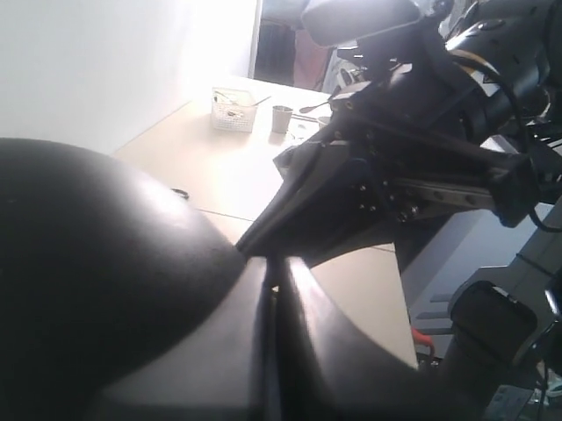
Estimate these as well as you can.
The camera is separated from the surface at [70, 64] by 75.1 cm.
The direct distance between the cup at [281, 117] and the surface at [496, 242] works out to 85.0 cm.
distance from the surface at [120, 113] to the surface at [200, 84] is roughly 53.2 cm
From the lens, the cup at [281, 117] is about 125.4 cm away.
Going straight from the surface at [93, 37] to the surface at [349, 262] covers 61.3 cm.
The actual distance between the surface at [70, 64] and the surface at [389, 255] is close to 64.3 cm.
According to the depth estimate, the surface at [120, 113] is 96.4 cm from the camera.
